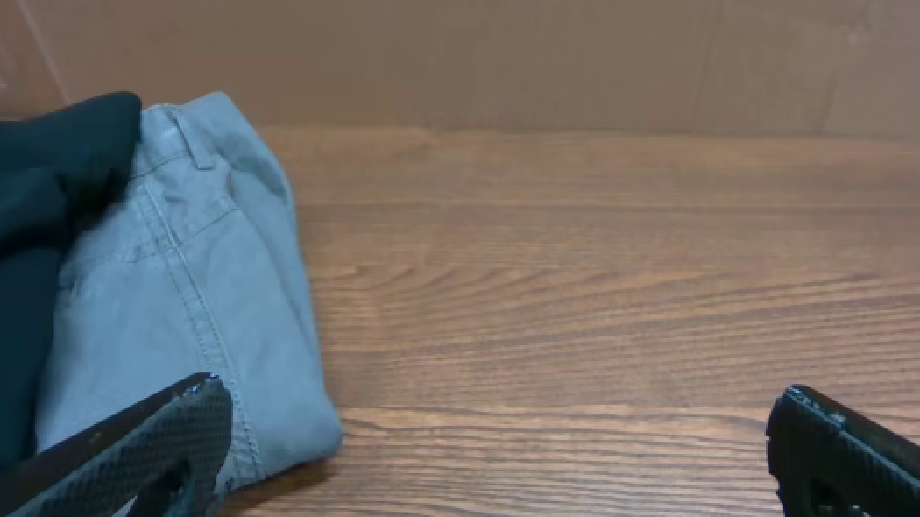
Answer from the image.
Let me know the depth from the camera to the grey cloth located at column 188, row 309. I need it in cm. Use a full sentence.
The distance between the lens and the grey cloth located at column 188, row 309 is 26.0 centimetres.
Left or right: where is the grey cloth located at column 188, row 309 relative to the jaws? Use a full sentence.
To grasp the grey cloth located at column 188, row 309, the jaws have to slide left.
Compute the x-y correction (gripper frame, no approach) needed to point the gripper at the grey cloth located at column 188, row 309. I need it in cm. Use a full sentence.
The alignment correction needed for the grey cloth located at column 188, row 309 in the gripper's frame is 14.5 centimetres left and 8.5 centimetres down.
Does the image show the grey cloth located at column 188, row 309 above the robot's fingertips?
Yes.
